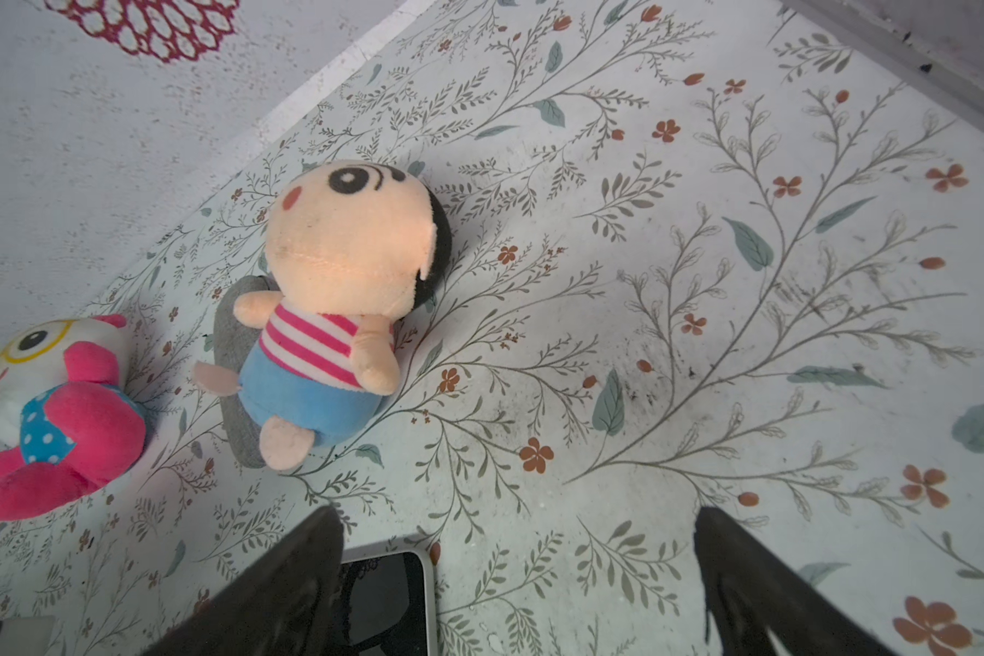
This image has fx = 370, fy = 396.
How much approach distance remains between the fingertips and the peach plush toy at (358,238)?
14.1 cm
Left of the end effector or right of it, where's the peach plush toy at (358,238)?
left
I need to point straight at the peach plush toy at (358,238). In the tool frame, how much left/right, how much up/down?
9.3 cm left / 3.5 cm up
